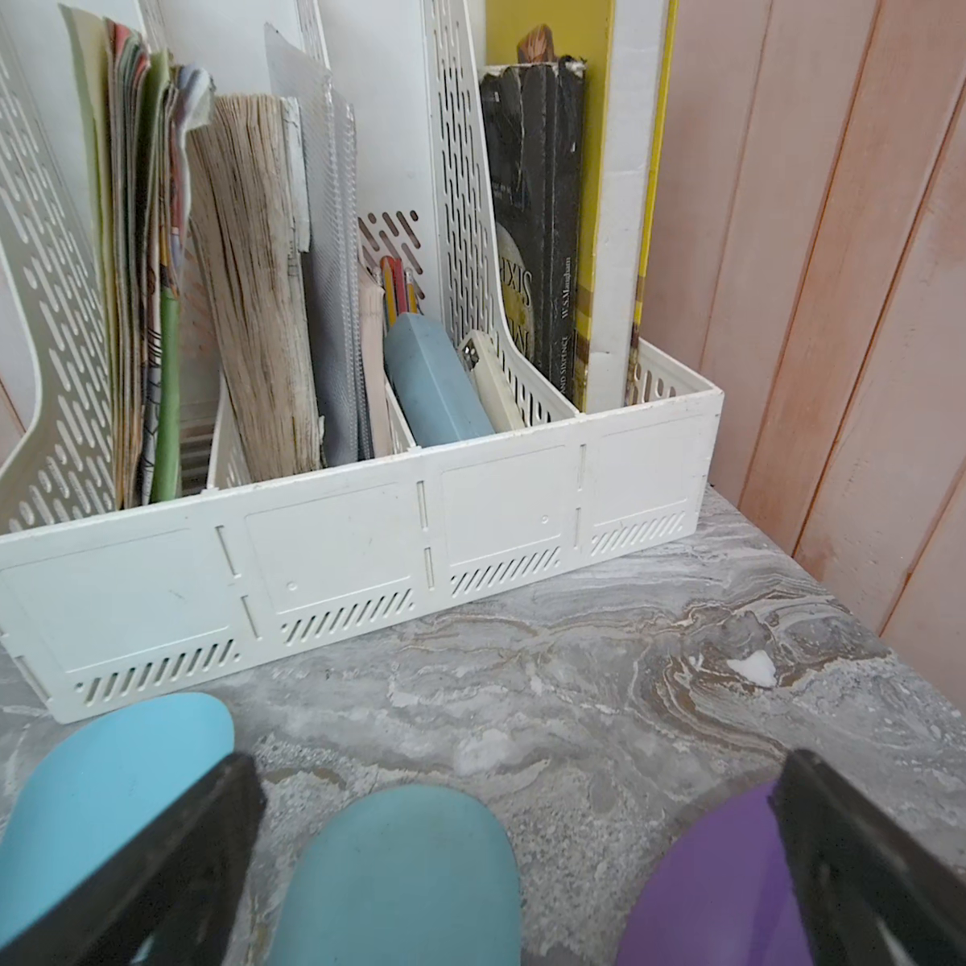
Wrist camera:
Distance, please: fingertips to the teal shovel. 0.125 meters
